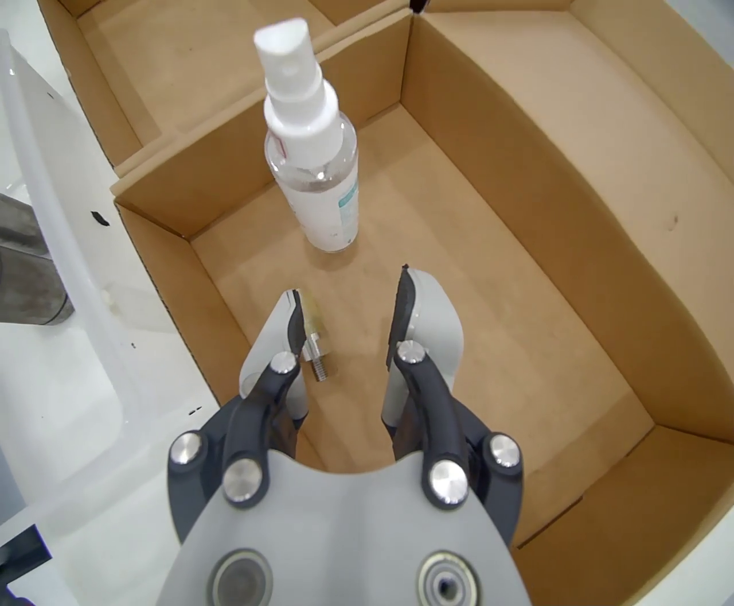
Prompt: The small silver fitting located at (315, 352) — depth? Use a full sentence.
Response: The image puts the small silver fitting located at (315, 352) at a depth of 17.9 centimeters.

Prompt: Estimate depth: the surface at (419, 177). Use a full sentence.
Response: Seen from the camera, the surface at (419, 177) lies at a depth of 21.0 centimeters.

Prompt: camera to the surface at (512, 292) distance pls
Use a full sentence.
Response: From where the picture was taken, the surface at (512, 292) is about 19.4 centimeters away.

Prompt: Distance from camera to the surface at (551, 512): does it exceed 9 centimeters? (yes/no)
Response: yes

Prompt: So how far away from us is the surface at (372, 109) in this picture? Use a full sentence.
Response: Measured from the camera, the surface at (372, 109) is 20.9 centimeters away.

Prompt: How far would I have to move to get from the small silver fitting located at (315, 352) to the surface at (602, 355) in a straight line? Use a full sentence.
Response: The small silver fitting located at (315, 352) and the surface at (602, 355) sit about 20.2 centimeters from each other.

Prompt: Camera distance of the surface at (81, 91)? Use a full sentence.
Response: From where the picture was taken, the surface at (81, 91) is about 17.0 centimeters away.

